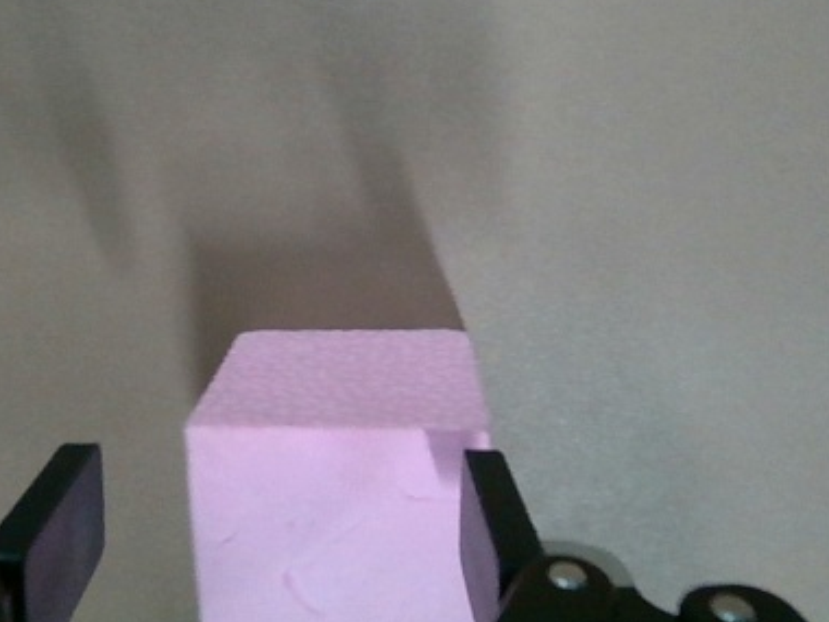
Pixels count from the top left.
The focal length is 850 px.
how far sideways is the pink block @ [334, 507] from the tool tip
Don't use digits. one centimetre to the right
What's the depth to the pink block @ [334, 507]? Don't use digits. seventeen centimetres
